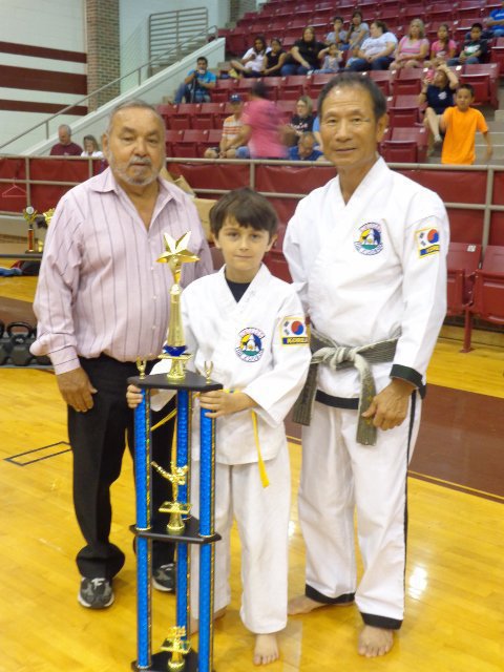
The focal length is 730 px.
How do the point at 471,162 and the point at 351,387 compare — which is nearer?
the point at 351,387

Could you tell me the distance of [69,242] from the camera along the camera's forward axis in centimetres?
217

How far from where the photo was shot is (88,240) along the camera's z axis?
2.18 m

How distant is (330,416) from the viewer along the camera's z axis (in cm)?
220

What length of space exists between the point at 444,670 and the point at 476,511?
113 cm

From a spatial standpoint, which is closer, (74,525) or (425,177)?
(74,525)

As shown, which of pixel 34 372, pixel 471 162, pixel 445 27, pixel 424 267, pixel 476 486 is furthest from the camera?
pixel 445 27

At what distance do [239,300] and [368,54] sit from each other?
9.60 meters

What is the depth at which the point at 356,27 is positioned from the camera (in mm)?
11445

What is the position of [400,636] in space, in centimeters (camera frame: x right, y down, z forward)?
(46, 94, 228)

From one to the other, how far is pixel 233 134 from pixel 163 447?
7446mm

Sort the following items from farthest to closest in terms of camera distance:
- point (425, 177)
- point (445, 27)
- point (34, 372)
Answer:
point (445, 27) > point (425, 177) > point (34, 372)

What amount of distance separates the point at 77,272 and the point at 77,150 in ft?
30.9

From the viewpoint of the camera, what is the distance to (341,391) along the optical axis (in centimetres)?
212

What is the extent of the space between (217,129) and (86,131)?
12.0ft

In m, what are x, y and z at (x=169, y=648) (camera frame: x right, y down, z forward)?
(-0.22, 0.84, 1.96)

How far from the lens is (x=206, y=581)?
190 centimetres

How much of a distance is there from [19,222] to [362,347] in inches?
380

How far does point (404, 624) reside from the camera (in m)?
2.35

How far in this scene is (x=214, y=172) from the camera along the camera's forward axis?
26.7 ft

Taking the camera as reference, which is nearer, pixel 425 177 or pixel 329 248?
pixel 329 248

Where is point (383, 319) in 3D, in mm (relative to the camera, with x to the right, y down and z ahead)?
(373, -46, 2068)

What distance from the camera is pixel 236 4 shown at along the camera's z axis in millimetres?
16344
